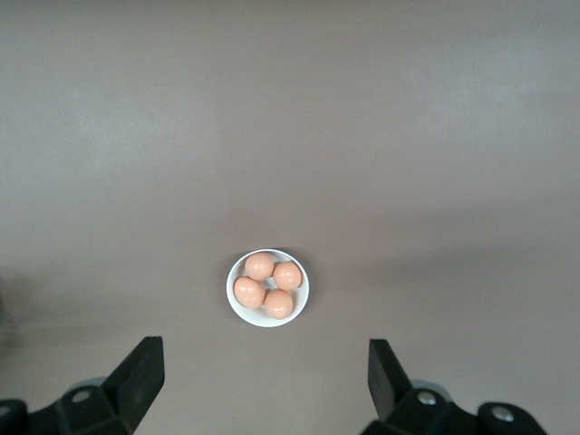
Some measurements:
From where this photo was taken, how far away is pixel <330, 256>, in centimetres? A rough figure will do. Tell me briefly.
The camera is separated from pixel <330, 256> by 55 cm.
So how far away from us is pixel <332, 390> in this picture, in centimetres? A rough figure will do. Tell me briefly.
The camera sees pixel <332, 390> at a depth of 59 cm.
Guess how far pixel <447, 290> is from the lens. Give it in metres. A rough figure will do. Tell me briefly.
The distance from the camera to pixel <447, 290> is 0.56 m.
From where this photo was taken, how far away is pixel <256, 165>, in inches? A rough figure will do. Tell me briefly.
Pixel <256, 165> has a depth from the camera of 21 in.
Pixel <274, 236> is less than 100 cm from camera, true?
yes
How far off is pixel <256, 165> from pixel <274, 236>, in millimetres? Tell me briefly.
Taking depth into account, pixel <274, 236> and pixel <256, 165> are 112 mm apart.
